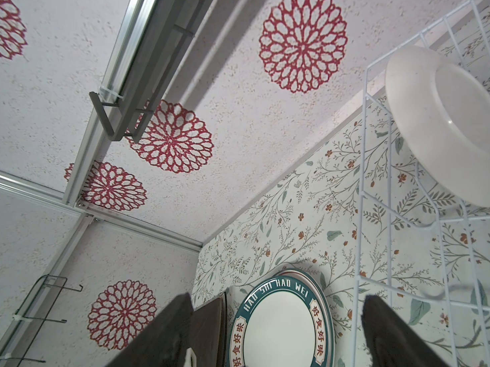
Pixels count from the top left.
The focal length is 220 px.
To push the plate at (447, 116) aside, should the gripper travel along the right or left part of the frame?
right
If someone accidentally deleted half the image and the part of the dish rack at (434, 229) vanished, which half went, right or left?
right
